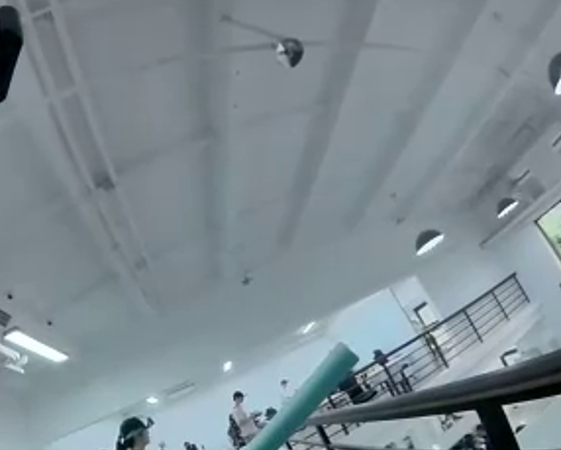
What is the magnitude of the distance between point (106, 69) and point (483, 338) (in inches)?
271.90

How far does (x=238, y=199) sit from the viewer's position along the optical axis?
12.797 ft

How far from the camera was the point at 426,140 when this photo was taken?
15.135 ft

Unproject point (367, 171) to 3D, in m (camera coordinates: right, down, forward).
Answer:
(1.352, -0.856, 4.795)

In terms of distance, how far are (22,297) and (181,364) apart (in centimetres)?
261.2

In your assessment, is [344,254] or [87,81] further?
[344,254]

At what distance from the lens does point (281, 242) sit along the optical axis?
5.135 m

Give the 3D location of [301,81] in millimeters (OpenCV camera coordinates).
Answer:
(228, -1502, 3186)

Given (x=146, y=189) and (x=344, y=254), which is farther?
(x=344, y=254)

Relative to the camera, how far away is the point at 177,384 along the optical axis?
4013 mm

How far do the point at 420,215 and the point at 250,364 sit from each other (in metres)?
4.558

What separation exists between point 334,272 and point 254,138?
113.68 inches

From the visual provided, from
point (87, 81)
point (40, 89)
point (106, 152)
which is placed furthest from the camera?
point (106, 152)

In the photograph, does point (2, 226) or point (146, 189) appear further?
point (146, 189)

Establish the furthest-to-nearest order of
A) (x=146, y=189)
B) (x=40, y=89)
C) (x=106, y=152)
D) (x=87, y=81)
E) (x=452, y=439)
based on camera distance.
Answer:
1. (x=452, y=439)
2. (x=146, y=189)
3. (x=106, y=152)
4. (x=87, y=81)
5. (x=40, y=89)

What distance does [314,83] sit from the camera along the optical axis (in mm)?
3285

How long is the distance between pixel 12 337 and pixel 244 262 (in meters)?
3.545

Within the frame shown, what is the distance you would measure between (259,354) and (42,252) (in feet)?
11.772

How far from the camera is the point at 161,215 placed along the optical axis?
10.915ft

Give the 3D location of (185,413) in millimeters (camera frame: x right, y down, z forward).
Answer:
(-1548, 2999, 3944)

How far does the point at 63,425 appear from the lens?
3.234 metres

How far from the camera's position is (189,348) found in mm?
4338

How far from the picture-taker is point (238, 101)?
9.633ft
